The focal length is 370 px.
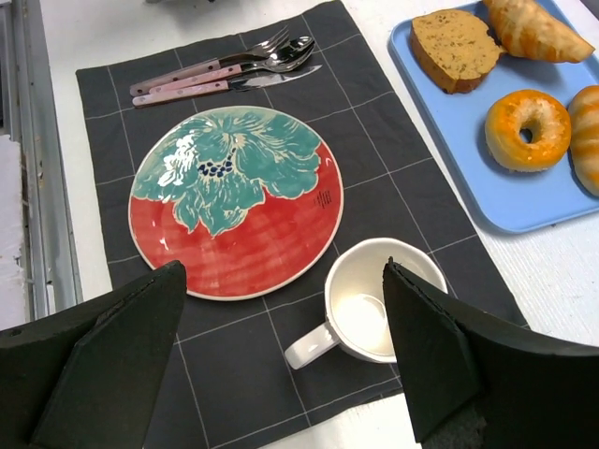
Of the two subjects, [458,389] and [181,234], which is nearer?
[458,389]

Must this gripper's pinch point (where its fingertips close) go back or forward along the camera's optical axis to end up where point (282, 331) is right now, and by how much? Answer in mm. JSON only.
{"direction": "forward", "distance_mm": 196}

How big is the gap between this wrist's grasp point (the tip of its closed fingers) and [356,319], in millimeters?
202

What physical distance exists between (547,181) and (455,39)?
0.653 feet

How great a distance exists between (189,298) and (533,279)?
0.340 meters

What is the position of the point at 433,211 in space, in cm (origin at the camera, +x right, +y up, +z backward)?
(14.1, 1.9, -38.5)

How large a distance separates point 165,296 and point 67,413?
5.5cm

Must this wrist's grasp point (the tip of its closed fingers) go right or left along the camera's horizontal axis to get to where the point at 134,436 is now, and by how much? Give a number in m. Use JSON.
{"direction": "left", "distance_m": 0.039}

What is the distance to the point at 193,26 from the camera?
495 mm

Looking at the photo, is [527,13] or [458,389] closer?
[458,389]

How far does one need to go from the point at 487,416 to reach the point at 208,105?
1.448 ft

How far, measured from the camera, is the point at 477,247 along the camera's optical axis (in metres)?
0.369

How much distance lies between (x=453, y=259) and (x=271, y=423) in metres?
0.231

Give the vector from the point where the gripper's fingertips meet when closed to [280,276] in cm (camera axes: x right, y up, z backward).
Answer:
(-1.2, -2.7, -19.5)

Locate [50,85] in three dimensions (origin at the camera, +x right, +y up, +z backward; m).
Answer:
(-0.325, 0.188, -0.471)

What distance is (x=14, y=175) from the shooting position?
41.9 cm

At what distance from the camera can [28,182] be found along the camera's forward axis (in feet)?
1.381

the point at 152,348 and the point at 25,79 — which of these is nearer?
the point at 152,348

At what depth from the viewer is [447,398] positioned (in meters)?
0.092

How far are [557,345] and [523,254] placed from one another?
34.7cm

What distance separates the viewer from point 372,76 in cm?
44.9

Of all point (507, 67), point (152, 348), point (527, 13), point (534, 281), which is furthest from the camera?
point (507, 67)

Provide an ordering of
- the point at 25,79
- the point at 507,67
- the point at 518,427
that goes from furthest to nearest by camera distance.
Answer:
the point at 25,79, the point at 507,67, the point at 518,427

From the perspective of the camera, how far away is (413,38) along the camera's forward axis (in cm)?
45.3

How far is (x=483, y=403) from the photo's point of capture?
76 mm

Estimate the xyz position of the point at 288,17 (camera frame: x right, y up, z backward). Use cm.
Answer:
(-1.5, 28.9, -49.4)

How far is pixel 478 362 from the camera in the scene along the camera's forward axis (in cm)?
7.9
